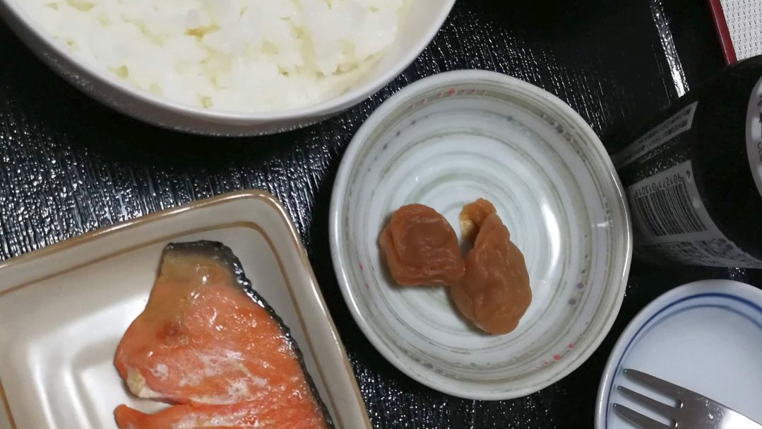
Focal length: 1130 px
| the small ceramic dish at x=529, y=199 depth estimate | 35.0 centimeters |
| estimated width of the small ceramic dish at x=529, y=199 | 9.8 centimeters |
